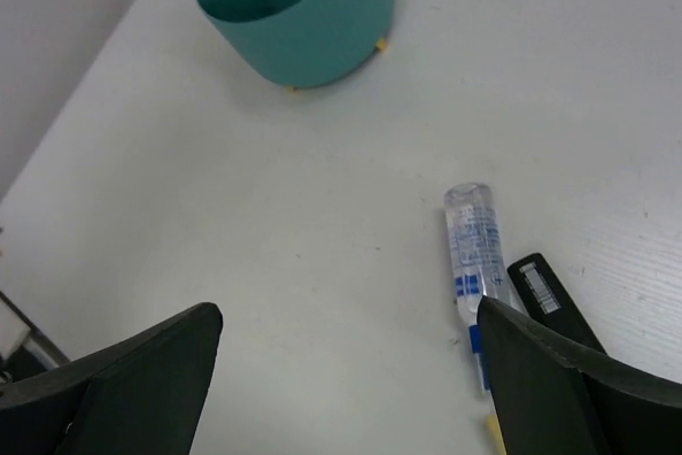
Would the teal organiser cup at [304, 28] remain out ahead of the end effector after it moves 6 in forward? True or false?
true
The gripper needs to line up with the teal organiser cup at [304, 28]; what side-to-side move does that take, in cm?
Maybe 3.6 cm left.
